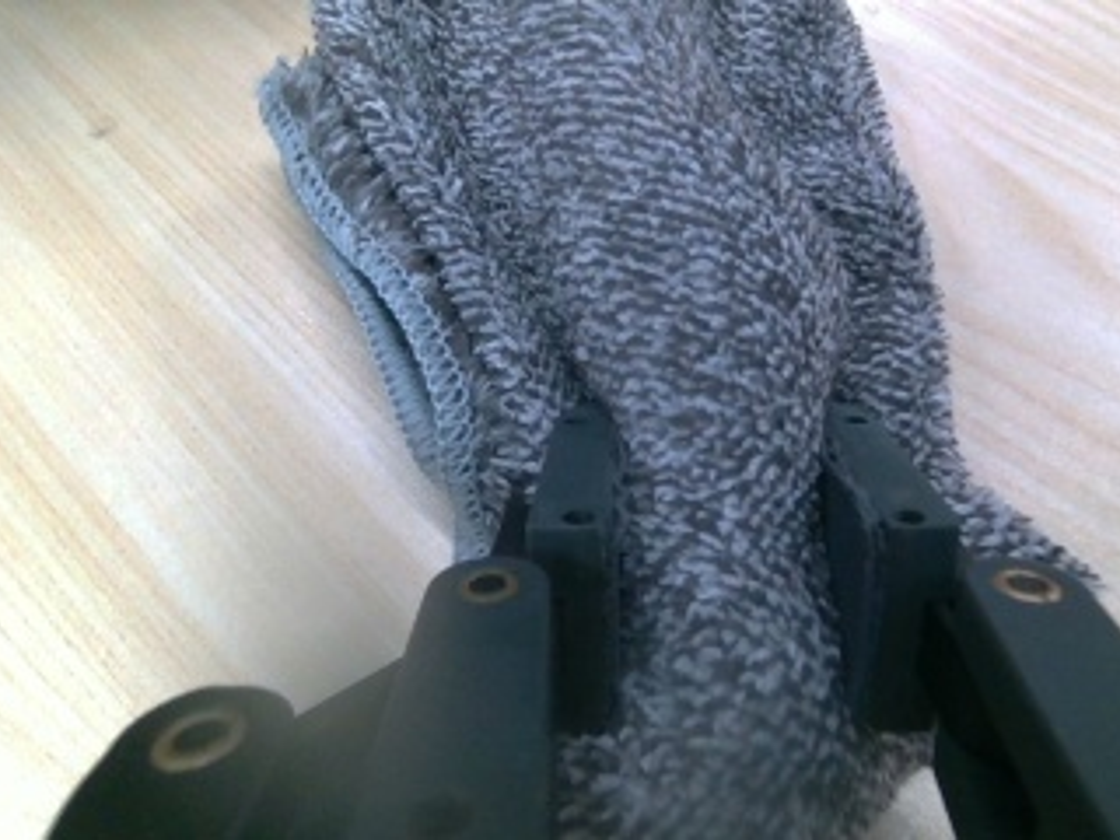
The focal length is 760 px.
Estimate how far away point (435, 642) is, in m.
0.060
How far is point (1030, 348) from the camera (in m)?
0.127
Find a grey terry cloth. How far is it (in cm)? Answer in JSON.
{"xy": [600, 183], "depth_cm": 10.1}
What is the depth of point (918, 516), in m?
0.073
